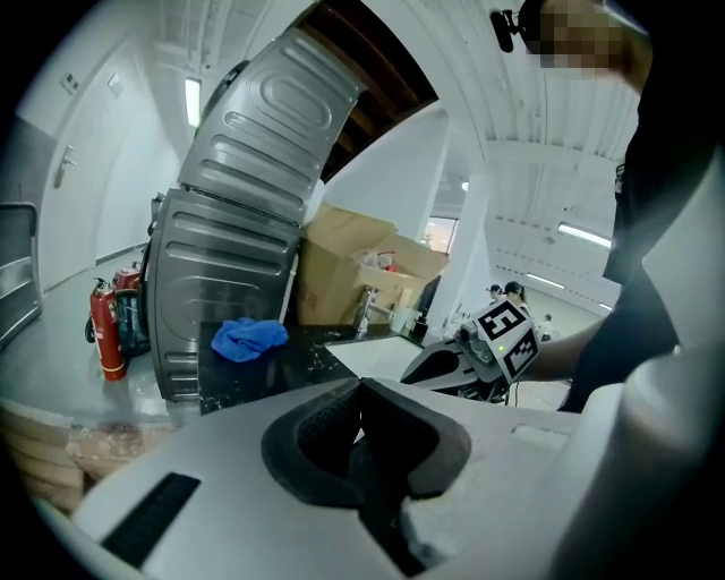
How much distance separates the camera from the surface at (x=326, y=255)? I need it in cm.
Looks like 65.3cm.

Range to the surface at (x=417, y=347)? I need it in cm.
Around 66.7cm.

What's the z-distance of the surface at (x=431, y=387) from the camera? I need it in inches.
7.7in from the camera.

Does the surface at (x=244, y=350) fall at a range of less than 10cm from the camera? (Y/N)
N

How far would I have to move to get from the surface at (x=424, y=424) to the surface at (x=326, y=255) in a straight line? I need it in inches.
Roughly 25.5in in a straight line.

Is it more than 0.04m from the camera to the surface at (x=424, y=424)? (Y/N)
Y

